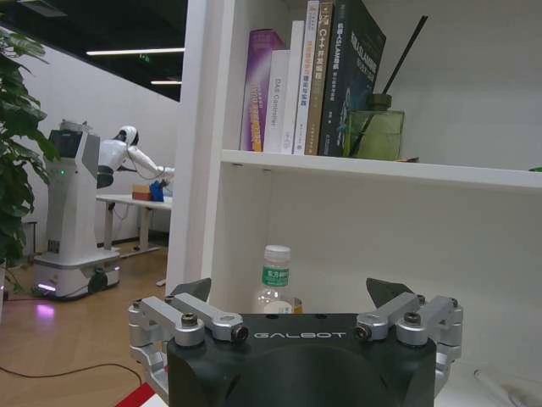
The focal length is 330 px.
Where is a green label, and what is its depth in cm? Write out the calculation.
Position in the image: (275, 277)
Edge pixels: (263, 275), (288, 278)
Span in pixels = sqrt((288 - 263)**2 + (278 - 275)**2) = 25 px
True span ~ 3.8 cm
Depth = focal length * true span / span in pixels = 330 * 3.8 / 25 = 50.2 cm
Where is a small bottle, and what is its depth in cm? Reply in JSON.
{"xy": [272, 297], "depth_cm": 49.4}
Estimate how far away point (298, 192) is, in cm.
70.1
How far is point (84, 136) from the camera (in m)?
2.44
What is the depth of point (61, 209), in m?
2.44
